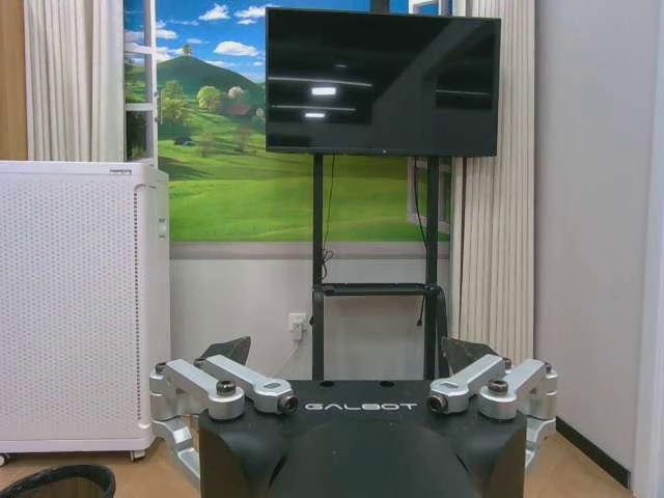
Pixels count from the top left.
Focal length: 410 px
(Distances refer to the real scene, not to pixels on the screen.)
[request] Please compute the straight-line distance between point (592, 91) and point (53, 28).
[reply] 213 centimeters
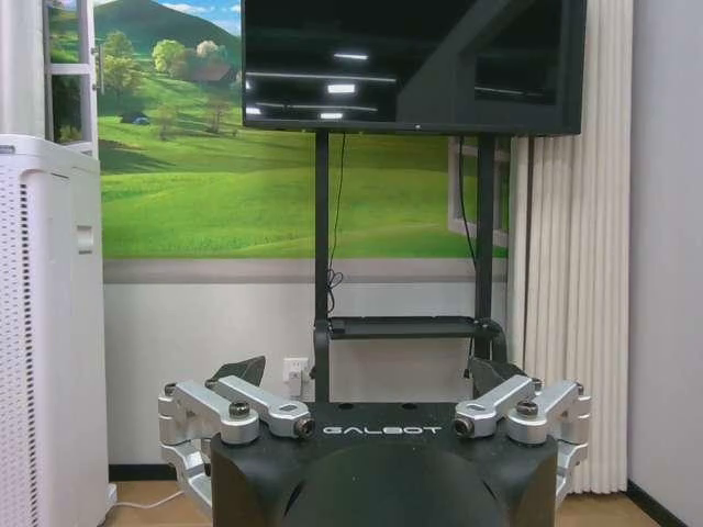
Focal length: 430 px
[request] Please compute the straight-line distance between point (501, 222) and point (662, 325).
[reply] 56 centimeters
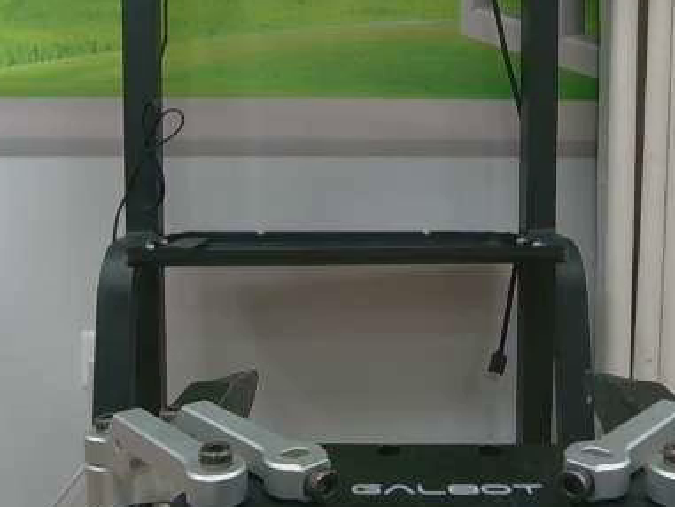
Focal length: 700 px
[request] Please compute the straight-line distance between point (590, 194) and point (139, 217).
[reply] 64 centimeters
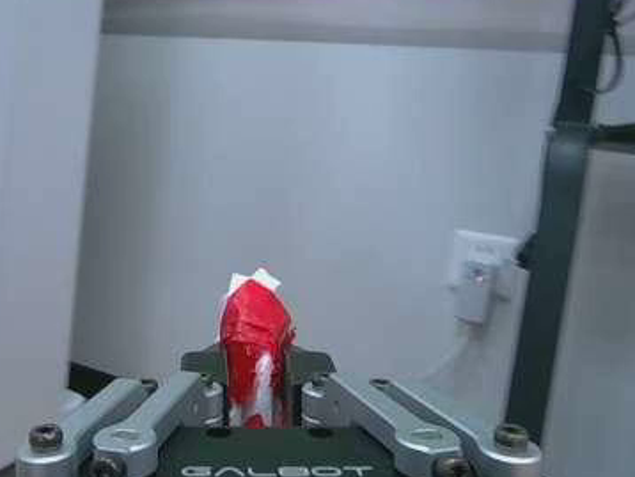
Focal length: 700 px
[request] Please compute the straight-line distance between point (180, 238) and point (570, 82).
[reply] 66 centimeters
